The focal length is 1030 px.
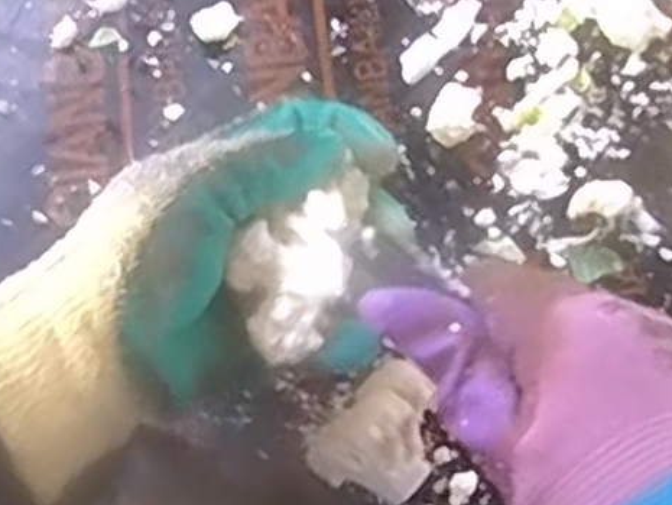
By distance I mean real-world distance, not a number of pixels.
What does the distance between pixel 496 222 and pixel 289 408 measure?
125mm

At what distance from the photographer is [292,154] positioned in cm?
36.4

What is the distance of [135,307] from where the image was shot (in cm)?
32.6

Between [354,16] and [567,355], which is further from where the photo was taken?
[354,16]

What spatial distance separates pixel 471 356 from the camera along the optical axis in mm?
328

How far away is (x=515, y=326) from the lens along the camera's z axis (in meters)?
0.320

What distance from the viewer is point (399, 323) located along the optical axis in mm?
331

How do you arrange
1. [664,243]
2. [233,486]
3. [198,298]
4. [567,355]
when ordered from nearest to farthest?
[567,355] < [198,298] < [664,243] < [233,486]

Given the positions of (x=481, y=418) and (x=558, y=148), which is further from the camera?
(x=558, y=148)

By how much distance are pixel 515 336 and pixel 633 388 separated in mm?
38

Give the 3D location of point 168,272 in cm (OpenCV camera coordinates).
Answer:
(-5.4, 0.7, 32.9)

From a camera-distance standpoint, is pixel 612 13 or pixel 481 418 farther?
pixel 612 13

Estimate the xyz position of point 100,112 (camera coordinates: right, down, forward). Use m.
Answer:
(-0.113, -0.067, 0.489)

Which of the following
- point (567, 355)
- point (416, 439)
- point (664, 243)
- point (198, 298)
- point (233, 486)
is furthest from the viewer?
point (233, 486)

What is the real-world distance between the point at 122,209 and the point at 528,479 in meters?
0.153

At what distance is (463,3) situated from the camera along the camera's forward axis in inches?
19.96

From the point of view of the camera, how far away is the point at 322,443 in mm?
411

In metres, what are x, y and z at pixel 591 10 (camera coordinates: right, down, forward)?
(0.123, -0.116, 0.501)

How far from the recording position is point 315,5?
508mm

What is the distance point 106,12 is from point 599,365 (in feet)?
1.040

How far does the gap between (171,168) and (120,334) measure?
0.057 meters

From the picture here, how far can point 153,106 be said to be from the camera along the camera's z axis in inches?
19.22
